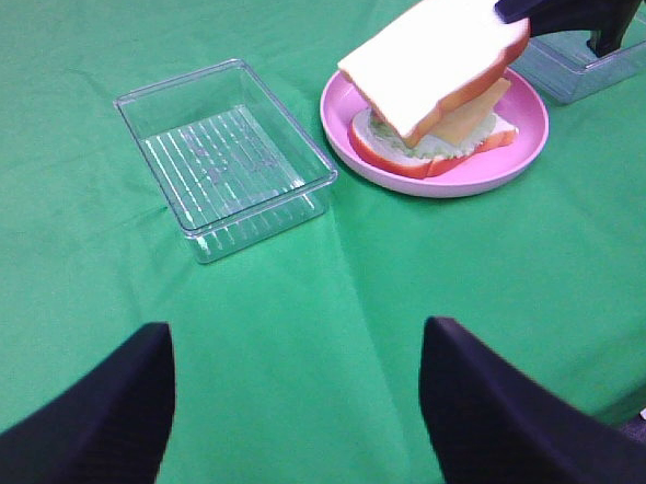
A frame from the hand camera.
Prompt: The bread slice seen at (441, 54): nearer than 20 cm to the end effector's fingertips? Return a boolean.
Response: False

